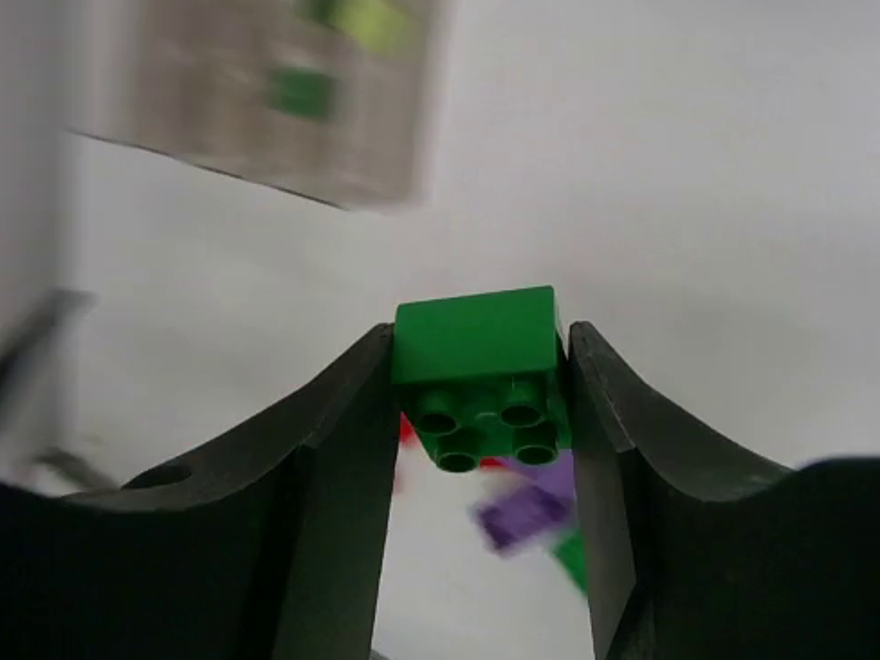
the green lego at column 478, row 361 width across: 0.030m
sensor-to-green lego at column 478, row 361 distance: 0.130m
